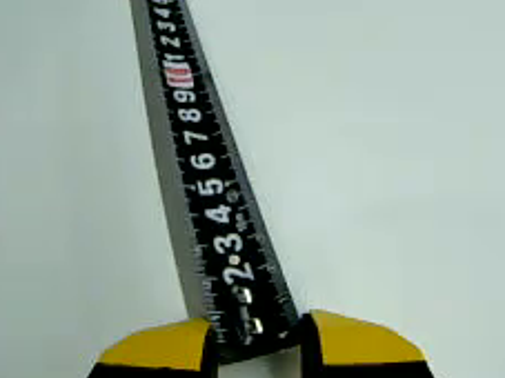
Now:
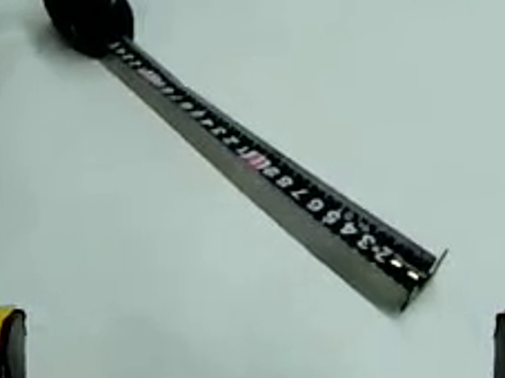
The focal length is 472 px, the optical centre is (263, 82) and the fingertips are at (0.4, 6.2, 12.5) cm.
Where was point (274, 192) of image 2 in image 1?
[170, 123]
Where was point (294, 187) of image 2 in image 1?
[195, 127]
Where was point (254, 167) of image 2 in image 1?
[167, 83]
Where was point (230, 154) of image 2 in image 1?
[155, 58]
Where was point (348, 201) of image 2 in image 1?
[243, 175]
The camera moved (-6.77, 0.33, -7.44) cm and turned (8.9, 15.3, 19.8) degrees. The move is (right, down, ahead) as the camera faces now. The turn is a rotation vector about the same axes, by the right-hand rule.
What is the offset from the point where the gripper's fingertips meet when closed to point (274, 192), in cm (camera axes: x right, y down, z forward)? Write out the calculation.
In image 1: (170, 123)
Lens distortion: small
Without the rotation = (170, 123) rotated by (-8.9, -15.3, -19.8) degrees = (62, 261)
Parallax in x = 62 - 274 = -212 px
Pixels from centre = 62 - 263 = -201 px
Depth = (focal length · move right - pixels from centre · move ahead) / parallax = (472 · (-6.77) - (-201) · (-7.44)) / (-212) = (-3195.44 - 1495.44) / (-212) = -4690.88 / (-212) = 22.1 cm
Right of the camera ≈ 0.6 cm
Down from the camera ≈ 5.3 cm
Offset = (right, down, depth) - fingertips = (0.6, 5.3, 22.1) - (0.4, 6.2, 12.5) = (0.2, -0.9, 9.6) cm
Between the fingers? no
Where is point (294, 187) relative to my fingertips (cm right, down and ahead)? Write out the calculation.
In image 1: (195, 127)
Lens distortion: small
Without the rotation = (195, 127) rotated by (-8.9, -15.3, -19.8) degrees = (91, 254)
Parallax in x = 91 - 294 = -203 px
Pixels from centre = 91 - 263 = -172 px
Depth = (focal length · move right - pixels from centre · move ahead) / parallax = (472 · (-6.77) - (-172) · (-7.44)) / (-203) = (-3195.44 - 1279.68) / (-203) = -4475.12 / (-203) = 22.0 cm
Right of the camera = (x - centre x) · depth / focal length = (294 - 263) · 22.0 / 472 = 1.4 cm
Down from the camera = (y - centre y) · depth / focal length = (187 - 82) · 22.0 / 472 = 4.9 cm
Offset = (right, down, depth) - fingertips = (1.4, 4.9, 22.0) - (0.4, 6.2, 12.5) = (1.0, -1.3, 9.5) cm
Between the fingers? no
